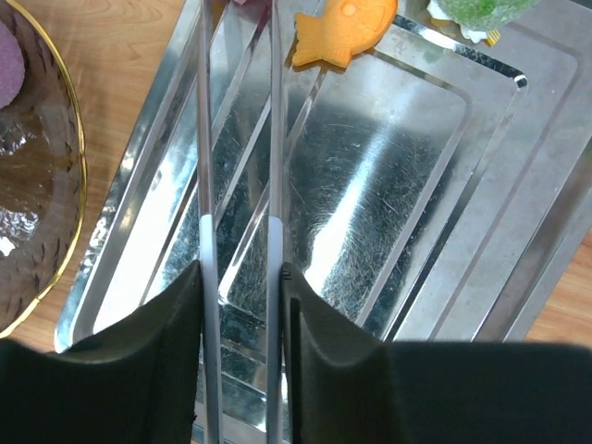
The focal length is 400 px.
the orange fish biscuit located at (339, 27) or point (318, 300) nearer to camera
(A) the orange fish biscuit located at (339, 27) (B) point (318, 300)
Answer: (B) point (318, 300)
depth of the steel tray located at (558, 140)
(A) 24 cm (B) 11 cm
Answer: (A) 24 cm
How much deeper does point (137, 86) sit in the image than point (525, 345)?
(A) 20 cm (B) 11 cm (C) 6 cm
Answer: (A) 20 cm
Camera distance of point (381, 235)?
(A) 25 cm (B) 36 cm
Answer: (A) 25 cm
From the steel tray located at (558, 140), how far is the orange fish biscuit located at (339, 27)?
(A) 3 cm (B) 1 cm (C) 7 cm (D) 14 cm
Answer: (D) 14 cm
What's the distance to point (348, 129) from the camera position?
(A) 15 cm (B) 24 cm
Answer: (B) 24 cm
Please determine how far apart point (381, 235) and point (525, 345) are.
(A) 7 cm (B) 12 cm (C) 21 cm
Answer: (C) 21 cm
